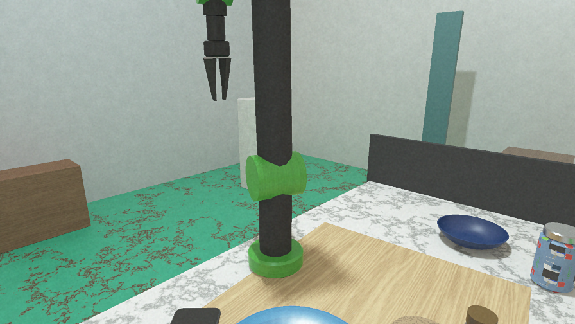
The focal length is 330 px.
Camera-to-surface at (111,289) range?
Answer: 1562mm.
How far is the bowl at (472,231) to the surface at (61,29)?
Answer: 2628mm.
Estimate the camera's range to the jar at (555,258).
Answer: 595mm.
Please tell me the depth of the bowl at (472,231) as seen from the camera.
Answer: 821mm.
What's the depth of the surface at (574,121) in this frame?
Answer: 2212mm.
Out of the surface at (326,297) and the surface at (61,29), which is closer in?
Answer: The surface at (326,297).
